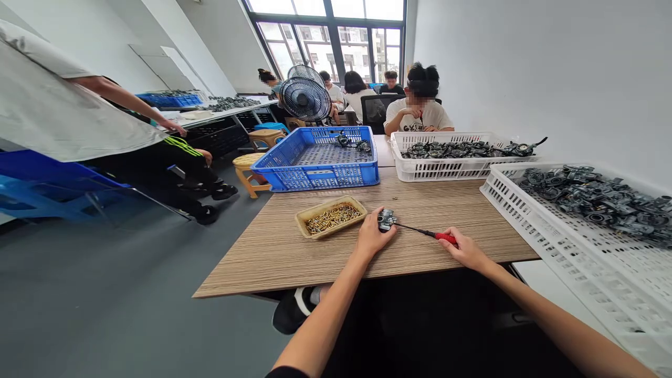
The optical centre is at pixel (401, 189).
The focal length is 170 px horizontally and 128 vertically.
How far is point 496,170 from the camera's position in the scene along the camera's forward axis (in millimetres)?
566

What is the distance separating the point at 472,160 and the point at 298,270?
0.711m

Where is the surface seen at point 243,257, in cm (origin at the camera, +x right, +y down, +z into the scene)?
(-39.1, 22.4, 41.4)

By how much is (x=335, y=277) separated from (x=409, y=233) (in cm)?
22.1

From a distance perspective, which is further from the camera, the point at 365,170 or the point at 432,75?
the point at 432,75

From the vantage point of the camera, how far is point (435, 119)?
126.9 cm

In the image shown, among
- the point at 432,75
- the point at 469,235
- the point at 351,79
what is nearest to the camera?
the point at 469,235

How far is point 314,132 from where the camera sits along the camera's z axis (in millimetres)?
1001

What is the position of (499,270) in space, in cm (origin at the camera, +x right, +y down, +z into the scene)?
(20.7, 22.7, 35.2)

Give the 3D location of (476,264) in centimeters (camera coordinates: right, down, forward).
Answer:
(16.5, 21.7, 36.7)

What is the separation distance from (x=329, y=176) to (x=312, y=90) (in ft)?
4.648

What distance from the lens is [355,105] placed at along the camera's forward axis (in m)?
1.876

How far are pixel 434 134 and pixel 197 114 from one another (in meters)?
2.306

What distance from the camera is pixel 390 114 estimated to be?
1178 mm

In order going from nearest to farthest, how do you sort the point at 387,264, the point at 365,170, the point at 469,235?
the point at 387,264, the point at 469,235, the point at 365,170

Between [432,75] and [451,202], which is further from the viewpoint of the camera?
[432,75]

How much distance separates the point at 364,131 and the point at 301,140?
1.194 feet

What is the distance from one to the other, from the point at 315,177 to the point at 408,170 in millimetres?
349

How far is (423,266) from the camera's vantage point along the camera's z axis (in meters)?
0.400

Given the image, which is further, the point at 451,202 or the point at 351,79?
the point at 351,79

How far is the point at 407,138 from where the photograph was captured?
0.939 m

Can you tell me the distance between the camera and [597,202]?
0.555 meters

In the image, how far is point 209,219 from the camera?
1379 millimetres
